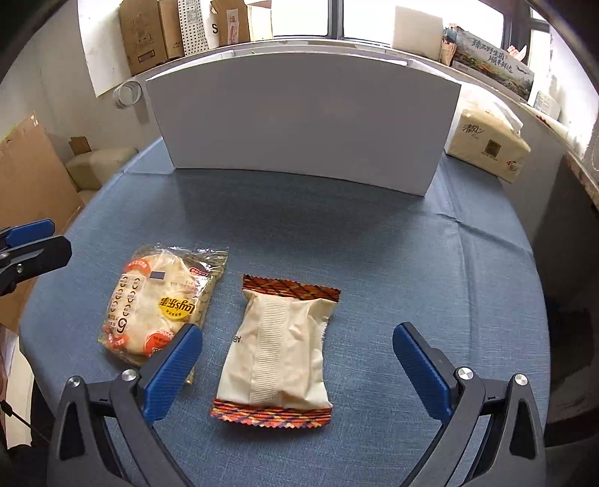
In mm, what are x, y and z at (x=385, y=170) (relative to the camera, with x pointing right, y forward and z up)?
(82, 187, 81)

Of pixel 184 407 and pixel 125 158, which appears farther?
pixel 125 158

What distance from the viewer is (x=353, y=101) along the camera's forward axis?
143 millimetres

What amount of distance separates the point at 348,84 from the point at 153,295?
0.657 feet

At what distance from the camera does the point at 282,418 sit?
0.09 meters

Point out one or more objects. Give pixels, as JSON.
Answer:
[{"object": "tissue pack", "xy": [486, 146]}]

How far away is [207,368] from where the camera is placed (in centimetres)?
11.9

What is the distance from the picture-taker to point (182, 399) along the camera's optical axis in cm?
10.6

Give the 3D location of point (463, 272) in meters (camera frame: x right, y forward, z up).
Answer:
(0.135, 0.149, -0.010)

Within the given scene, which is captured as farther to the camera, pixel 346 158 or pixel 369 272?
pixel 346 158

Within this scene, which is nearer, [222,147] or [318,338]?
[318,338]

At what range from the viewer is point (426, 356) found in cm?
7.6

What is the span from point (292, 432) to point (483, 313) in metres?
0.15

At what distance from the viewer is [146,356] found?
106 millimetres

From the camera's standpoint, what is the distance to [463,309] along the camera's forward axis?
13.2cm

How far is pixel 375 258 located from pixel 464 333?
88mm

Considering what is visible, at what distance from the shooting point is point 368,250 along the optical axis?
0.536ft

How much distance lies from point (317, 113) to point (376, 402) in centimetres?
20.6
